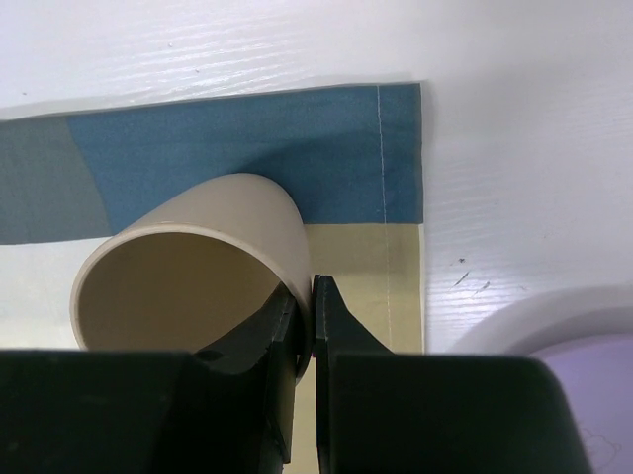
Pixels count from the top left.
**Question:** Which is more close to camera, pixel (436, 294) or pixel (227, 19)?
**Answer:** Pixel (227, 19)

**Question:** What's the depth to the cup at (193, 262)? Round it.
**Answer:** 18 centimetres

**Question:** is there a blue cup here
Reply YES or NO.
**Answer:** NO

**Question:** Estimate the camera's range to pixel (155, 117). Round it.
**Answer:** 20 centimetres

